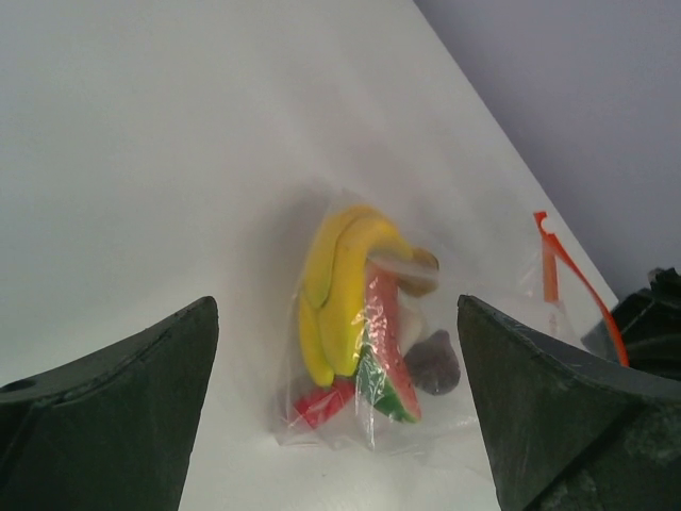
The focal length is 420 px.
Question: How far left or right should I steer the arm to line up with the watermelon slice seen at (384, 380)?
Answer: 0.034 meters to the right

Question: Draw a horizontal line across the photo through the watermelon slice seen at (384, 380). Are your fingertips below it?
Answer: no

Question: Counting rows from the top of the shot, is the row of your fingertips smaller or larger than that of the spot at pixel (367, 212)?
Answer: larger

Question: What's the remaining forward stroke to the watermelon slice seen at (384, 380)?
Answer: 0.047 meters

